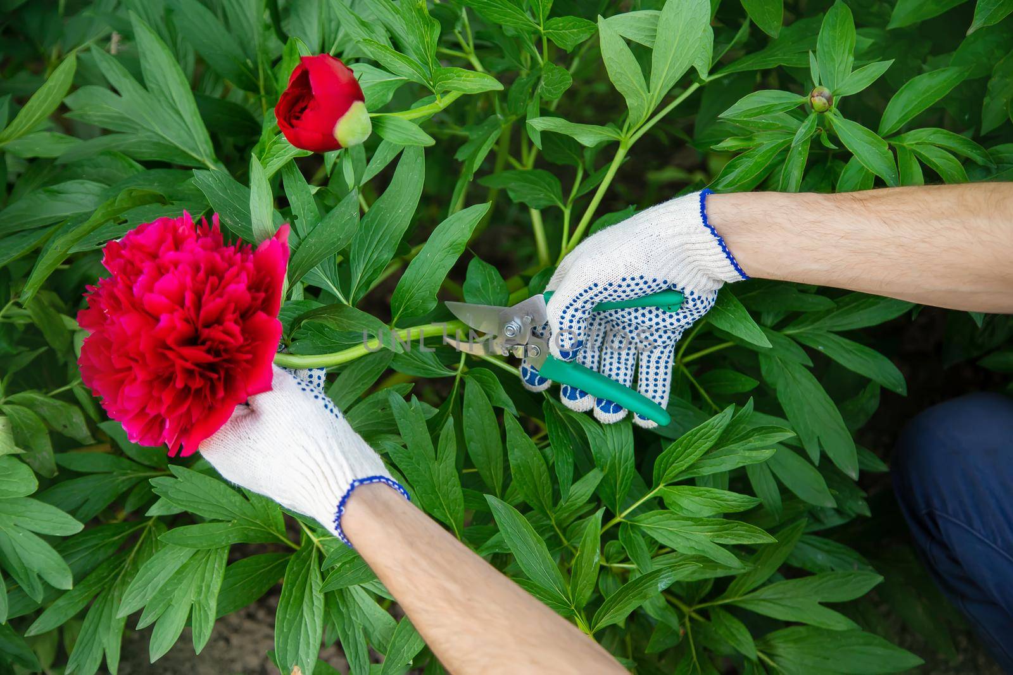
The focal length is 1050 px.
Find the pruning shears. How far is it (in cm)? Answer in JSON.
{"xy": [537, 348], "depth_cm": 80.2}
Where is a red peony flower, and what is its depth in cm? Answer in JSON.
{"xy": [182, 329], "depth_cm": 61.6}
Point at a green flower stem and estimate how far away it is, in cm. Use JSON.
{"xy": [366, 347], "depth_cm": 78.7}
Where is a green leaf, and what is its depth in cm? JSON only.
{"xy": [386, 222], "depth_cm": 79.3}
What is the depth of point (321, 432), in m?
0.715
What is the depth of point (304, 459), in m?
0.711
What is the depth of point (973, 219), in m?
0.730
